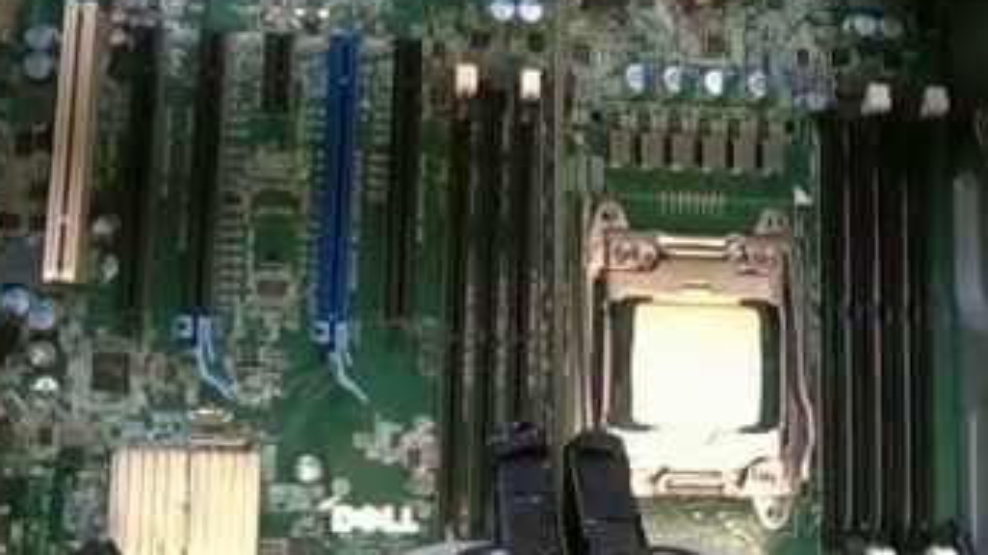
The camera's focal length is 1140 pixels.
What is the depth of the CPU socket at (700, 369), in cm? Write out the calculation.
Actual size ≈ 8.3 cm
Edges: (700, 235), (700, 498)
Apparent size = 498 − 235 = 263 px
Depth = focal length × actual size ÷ apparent size = 1140 × 8.3 ÷ 263 = 36.0 cm
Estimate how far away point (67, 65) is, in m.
0.35
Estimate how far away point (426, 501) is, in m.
0.35
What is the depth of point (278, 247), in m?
0.36
